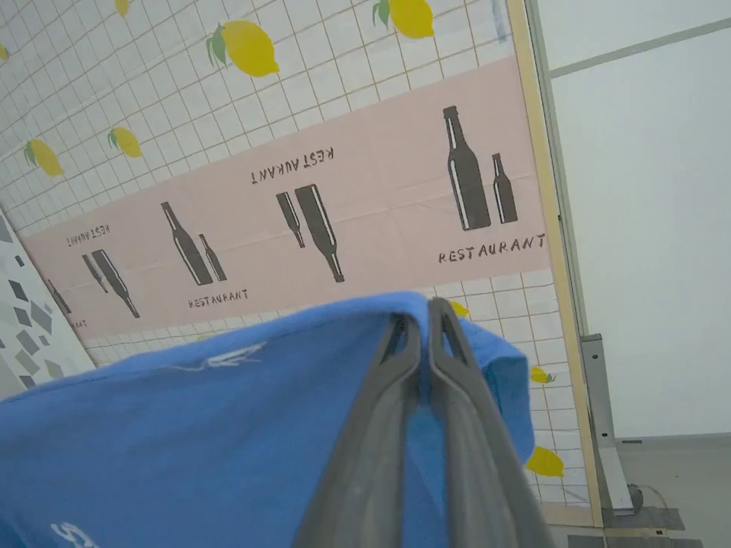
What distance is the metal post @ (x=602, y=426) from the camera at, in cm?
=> 77.7 cm
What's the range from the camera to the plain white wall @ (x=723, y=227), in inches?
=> 23.3 in
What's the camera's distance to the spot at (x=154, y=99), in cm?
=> 71.5 cm
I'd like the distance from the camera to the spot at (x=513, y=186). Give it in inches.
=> 21.2 in
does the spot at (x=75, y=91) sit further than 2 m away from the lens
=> no
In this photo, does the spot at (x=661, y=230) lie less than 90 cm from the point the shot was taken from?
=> yes
